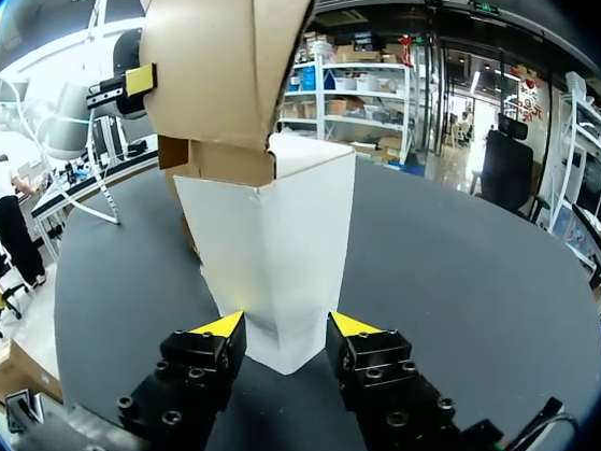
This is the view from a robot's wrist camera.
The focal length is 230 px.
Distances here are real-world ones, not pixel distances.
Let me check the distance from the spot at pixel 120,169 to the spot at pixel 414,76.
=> I get 275.6 cm.
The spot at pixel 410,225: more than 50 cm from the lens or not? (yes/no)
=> no
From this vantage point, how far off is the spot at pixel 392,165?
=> Its depth is about 230.6 cm.
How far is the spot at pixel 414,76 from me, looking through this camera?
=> 183.6 cm from the camera.
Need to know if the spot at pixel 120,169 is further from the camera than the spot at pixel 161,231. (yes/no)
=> yes
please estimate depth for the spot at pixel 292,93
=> It's roughly 286.8 cm from the lens.
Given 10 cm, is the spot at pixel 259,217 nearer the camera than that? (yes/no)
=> yes
